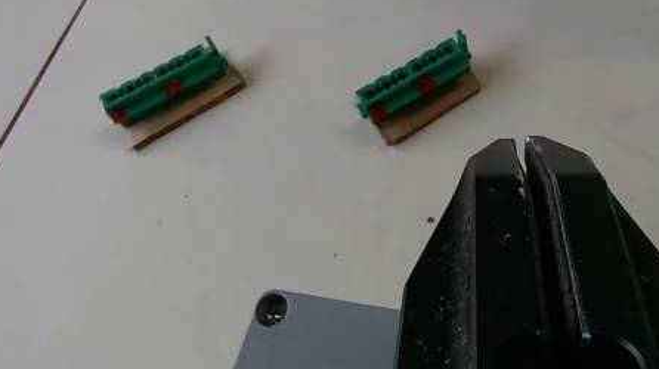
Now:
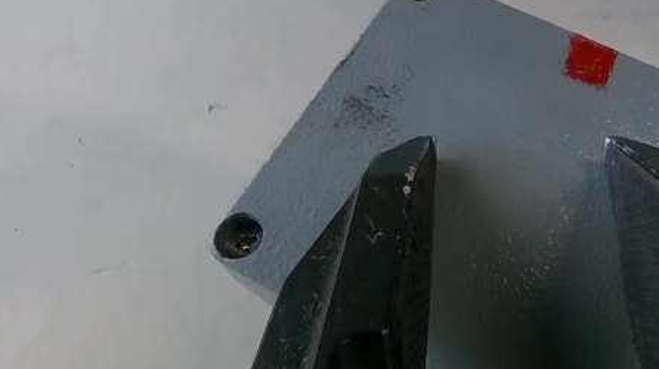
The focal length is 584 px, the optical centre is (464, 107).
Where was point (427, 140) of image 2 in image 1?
out of view
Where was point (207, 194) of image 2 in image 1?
out of view
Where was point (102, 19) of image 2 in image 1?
[16, 358]
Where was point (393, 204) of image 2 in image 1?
on the gripper
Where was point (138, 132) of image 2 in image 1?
out of view
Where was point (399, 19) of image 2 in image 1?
[257, 352]
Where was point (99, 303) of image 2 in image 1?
out of view
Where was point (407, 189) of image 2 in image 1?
on the gripper
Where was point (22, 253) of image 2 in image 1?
out of view
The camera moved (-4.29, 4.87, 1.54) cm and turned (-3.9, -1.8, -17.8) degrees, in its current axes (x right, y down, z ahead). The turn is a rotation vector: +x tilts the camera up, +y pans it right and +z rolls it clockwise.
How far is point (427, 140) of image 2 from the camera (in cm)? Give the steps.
In image 1: out of view, so can't triangulate
Depth ≈ 9.6 cm
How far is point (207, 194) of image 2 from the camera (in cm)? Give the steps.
In image 1: out of view, so can't triangulate
Depth ≈ 15.3 cm
